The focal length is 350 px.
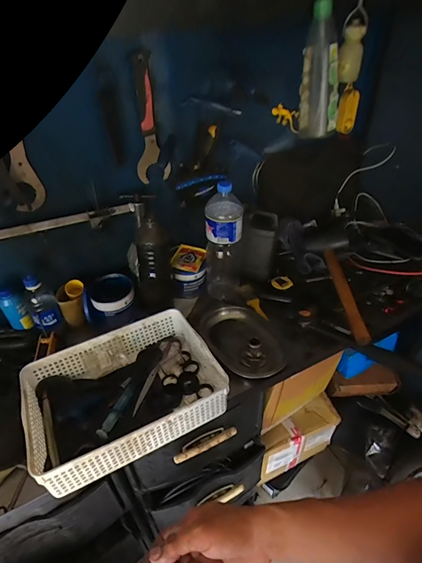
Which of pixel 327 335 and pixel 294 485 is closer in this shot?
pixel 327 335

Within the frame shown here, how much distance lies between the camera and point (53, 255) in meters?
0.77

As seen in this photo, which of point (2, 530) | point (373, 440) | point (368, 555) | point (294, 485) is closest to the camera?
point (368, 555)

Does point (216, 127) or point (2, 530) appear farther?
point (216, 127)

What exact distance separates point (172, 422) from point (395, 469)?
89.6 centimetres

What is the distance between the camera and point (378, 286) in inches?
35.10

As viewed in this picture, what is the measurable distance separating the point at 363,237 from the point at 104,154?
0.74m

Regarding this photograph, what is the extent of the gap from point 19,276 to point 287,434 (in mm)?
846

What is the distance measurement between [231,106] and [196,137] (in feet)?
0.38

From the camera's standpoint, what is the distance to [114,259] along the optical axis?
0.85 m

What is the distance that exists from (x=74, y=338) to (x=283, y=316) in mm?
505

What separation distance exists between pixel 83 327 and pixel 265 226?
1.661ft

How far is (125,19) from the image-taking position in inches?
23.97

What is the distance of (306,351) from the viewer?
77.4cm

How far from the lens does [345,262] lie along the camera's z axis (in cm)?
89.7

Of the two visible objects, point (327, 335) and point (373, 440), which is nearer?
point (327, 335)

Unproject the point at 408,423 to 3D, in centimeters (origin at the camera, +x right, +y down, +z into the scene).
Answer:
(68.9, 49.7, 121.0)

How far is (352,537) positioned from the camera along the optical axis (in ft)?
1.23

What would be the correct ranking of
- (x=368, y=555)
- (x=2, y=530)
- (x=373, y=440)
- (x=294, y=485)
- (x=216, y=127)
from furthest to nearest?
(x=294, y=485) → (x=373, y=440) → (x=216, y=127) → (x=2, y=530) → (x=368, y=555)

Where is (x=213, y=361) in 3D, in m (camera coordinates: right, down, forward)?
(0.005, 0.147, 0.635)

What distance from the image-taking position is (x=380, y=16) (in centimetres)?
54.1

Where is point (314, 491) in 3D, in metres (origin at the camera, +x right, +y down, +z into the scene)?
(0.381, 0.774, 1.278)

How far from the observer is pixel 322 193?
3.296 ft
